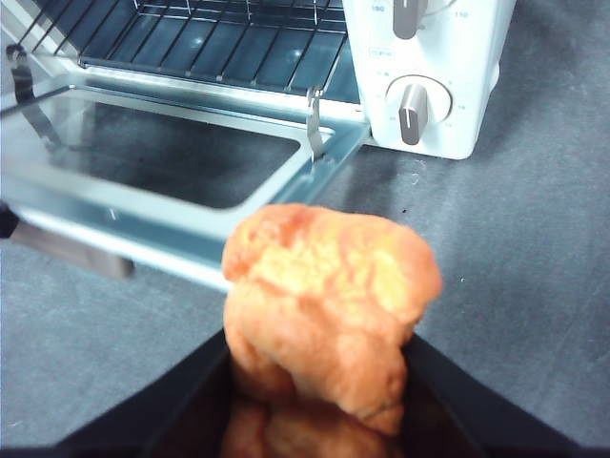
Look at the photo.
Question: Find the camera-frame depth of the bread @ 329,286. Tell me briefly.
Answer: Somewhere near 89 mm.

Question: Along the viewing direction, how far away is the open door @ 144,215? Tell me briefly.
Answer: Maybe 242 mm.

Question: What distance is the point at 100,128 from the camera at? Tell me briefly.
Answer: That's 400 mm.

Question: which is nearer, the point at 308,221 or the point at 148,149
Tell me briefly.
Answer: Pretty sure it's the point at 308,221.

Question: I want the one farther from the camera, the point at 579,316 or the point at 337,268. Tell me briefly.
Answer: The point at 579,316 is the farther one.

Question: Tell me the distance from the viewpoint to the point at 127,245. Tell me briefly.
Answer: About 217 mm.

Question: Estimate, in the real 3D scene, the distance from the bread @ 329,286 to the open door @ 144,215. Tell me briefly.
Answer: About 182 mm, straight-line.

